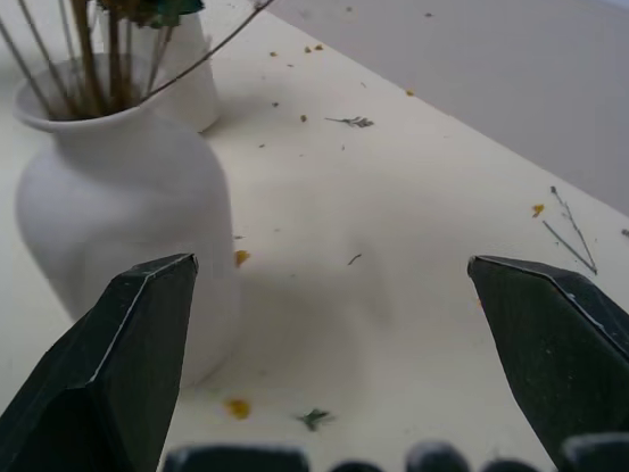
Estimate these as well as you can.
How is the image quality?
Dim and slightly blurry.
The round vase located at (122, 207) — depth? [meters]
0.148
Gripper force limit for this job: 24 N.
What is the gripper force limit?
The gripper force limit is 24 N.
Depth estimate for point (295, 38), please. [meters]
0.484
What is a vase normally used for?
It is used to hold and display flowers or stems.
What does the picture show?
Two dark gripper fingers are over a pale surface scattered with dried plant bits, with white vases holding stems on the left.
